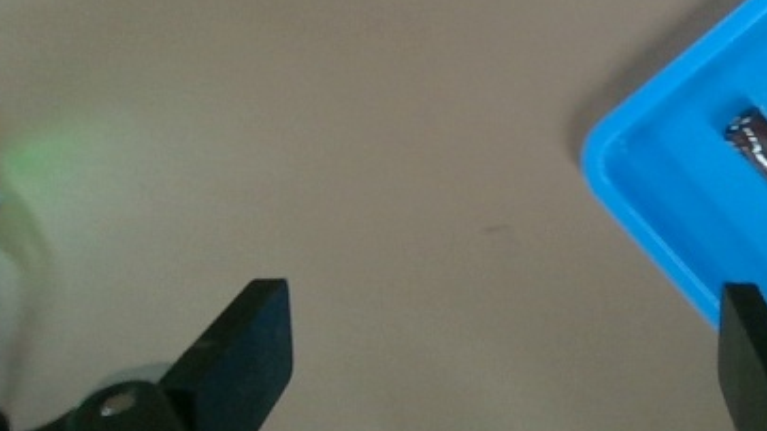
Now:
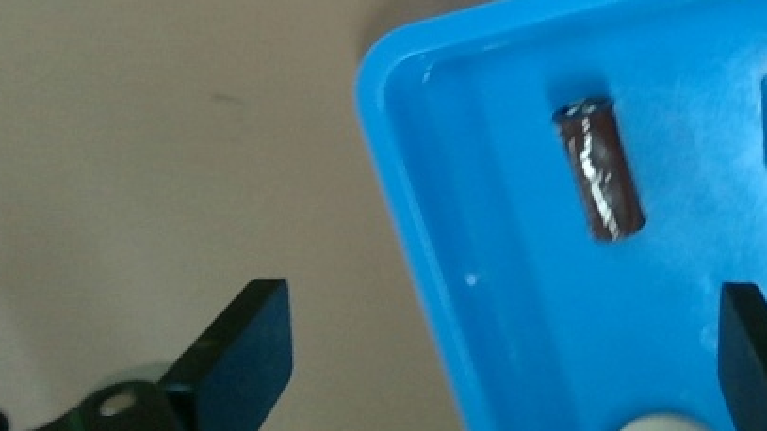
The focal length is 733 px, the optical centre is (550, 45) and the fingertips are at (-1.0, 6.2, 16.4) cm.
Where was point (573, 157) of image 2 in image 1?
[750, 157]
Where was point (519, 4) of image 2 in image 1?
[669, 74]
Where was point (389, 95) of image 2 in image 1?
[608, 172]
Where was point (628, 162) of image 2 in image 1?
out of view
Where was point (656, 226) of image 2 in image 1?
out of view
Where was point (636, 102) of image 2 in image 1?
out of view
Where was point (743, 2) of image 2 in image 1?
out of view
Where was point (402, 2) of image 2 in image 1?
[585, 109]
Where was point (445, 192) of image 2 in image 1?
[673, 222]
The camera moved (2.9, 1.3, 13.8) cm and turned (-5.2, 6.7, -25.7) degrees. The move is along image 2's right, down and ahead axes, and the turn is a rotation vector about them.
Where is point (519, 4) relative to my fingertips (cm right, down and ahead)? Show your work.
Match in image 1: (669, 74)
Lens distortion: small
Without the rotation = (669, 74) rotated by (5.2, -6.7, 25.7) degrees = (576, 39)
Disparity in x = 576 − 519 = 57 px
Pixels from centre = 576 − 550 = 26 px
Depth = (focal length × move right − pixels from centre × move ahead) ÷ disparity = (733 × 2.9 − 26 × 13.8) ÷ 57 = (2125.7 − 358.8) ÷ 57 = 1766.9 ÷ 57 = 31.0 cm
Right of the camera = (x − centre x) × depth ÷ focal length = (519 − 550) × 31.0 ÷ 733 = -1.3 cm
Down from the camera = (y − centre y) × depth ÷ focal length = (4 − 45) × 31.0 ÷ 733 = -1.7 cm
From the fingertips = (right, down, depth) − fingertips = (-1.3, -1.7, 31.0) − (-1.0, 6.2, 16.4) = (-0.3, -7.9, 14.6) cm
Between the fingers? no
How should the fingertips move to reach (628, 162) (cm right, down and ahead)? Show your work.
Match in image 1: out of view, so can't triangulate
Depth by eye ≈ 35.1 cm
Right of the camera = (x − centre x) × depth ÷ focal length = (628 − 550) × 35.1 ÷ 733 = 3.7 cm
Down from the camera = (y − centre y) × depth ÷ focal length = (162 − 45) × 35.1 ÷ 733 = 5.6 cm
From the fingertips = (right, down, depth) − fingertips = (3.7, 5.6, 35.1) − (-1.0, 6.2, 16.4) = (4.7, -0.6, 18.7) cm
Between the fingers? no
